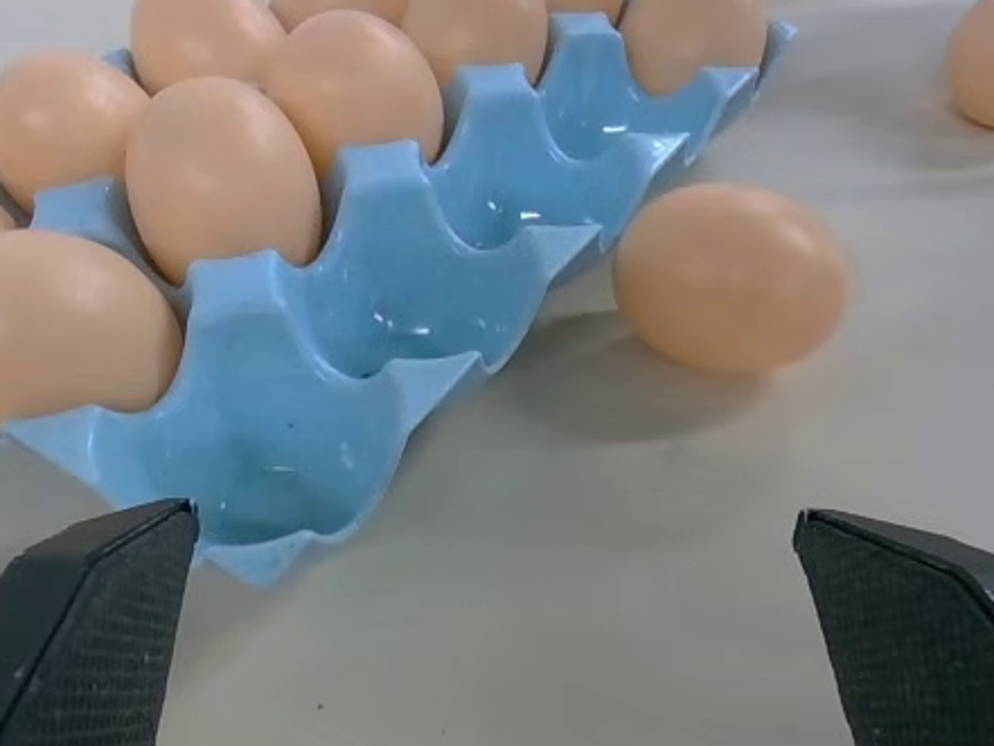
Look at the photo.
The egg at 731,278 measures 4.8 centimetres across.
